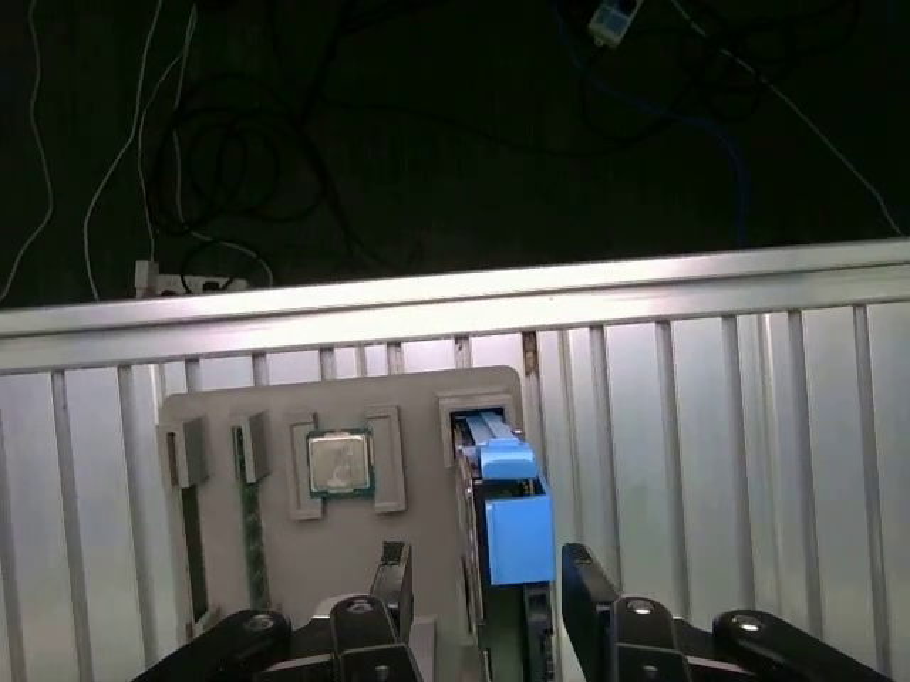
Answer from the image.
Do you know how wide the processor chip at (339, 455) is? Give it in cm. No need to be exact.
3 cm
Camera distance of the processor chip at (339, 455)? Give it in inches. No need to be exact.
12 in
